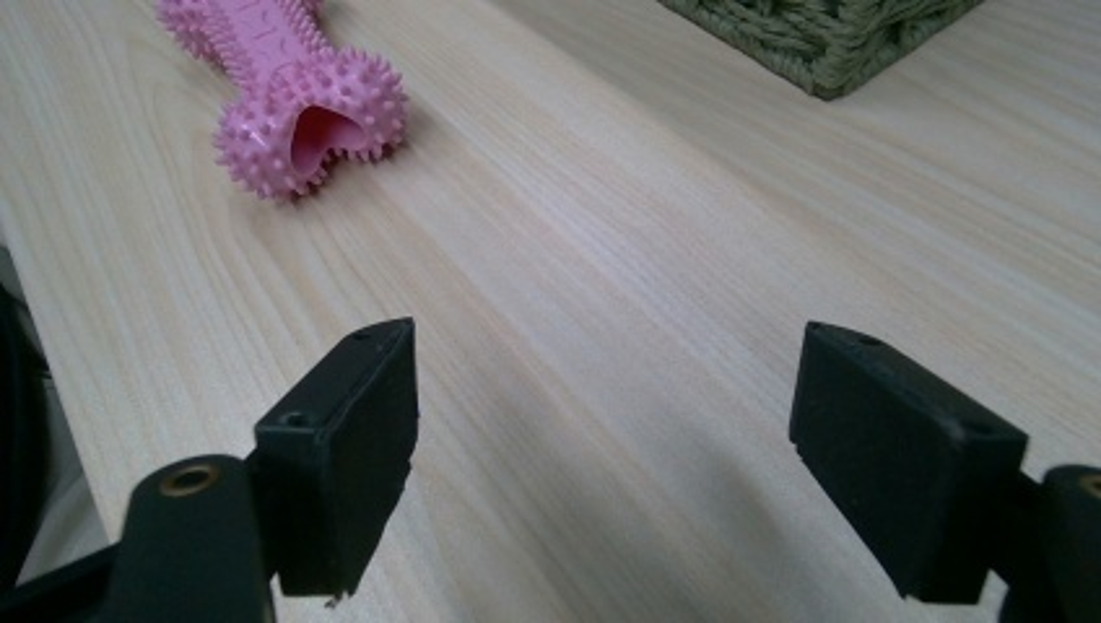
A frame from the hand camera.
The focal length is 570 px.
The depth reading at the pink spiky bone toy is 16.4 cm.
